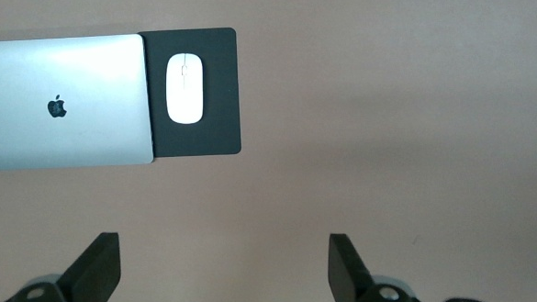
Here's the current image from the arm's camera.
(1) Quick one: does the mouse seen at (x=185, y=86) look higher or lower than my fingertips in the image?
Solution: higher
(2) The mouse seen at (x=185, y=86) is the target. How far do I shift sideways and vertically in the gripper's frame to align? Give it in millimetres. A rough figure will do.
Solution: left 87, up 76
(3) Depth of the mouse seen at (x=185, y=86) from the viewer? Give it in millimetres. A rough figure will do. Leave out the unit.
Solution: 571
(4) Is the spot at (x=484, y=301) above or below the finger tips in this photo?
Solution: below
